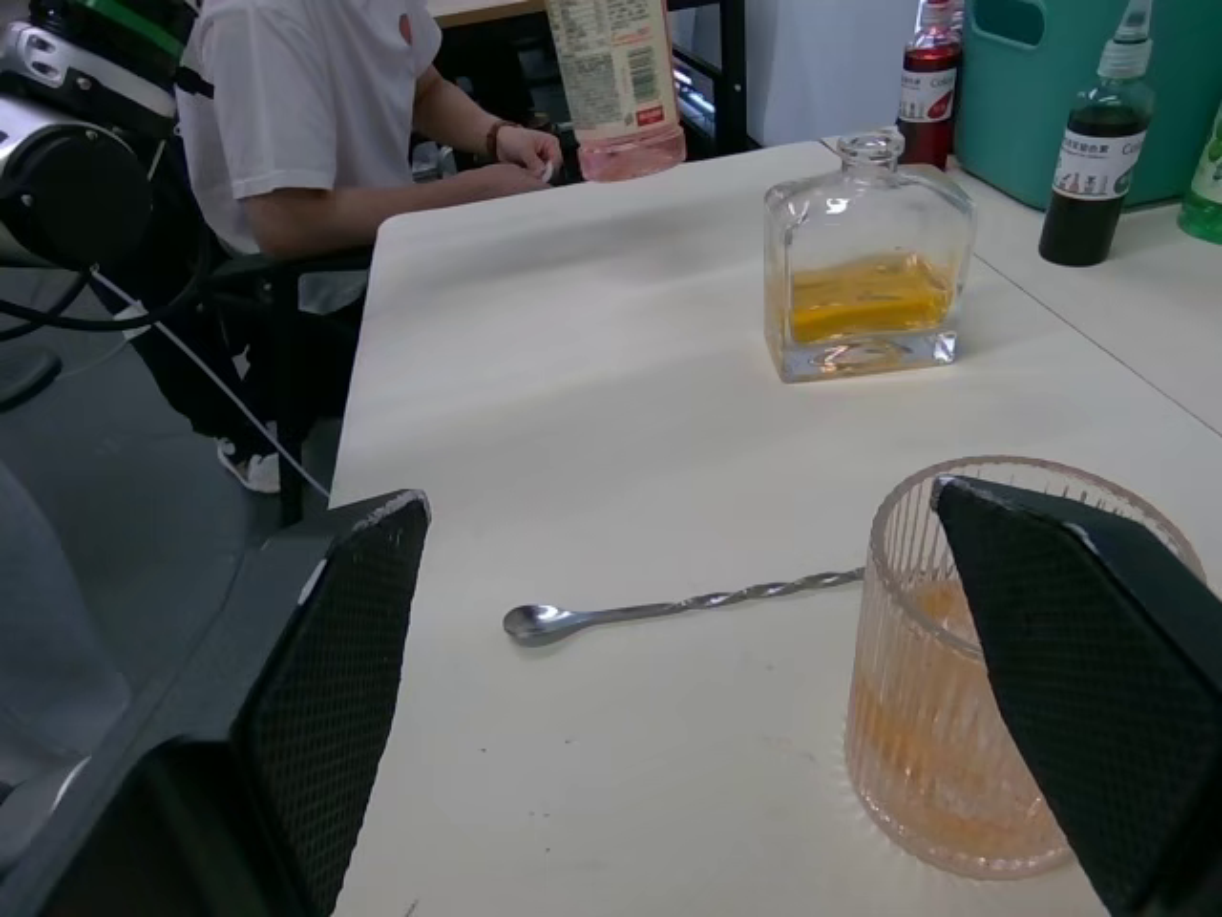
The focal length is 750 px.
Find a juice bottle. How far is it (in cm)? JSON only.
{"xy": [613, 42], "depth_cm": 39.1}
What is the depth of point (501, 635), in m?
0.279
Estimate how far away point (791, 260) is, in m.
0.366
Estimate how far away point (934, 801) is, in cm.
19.1
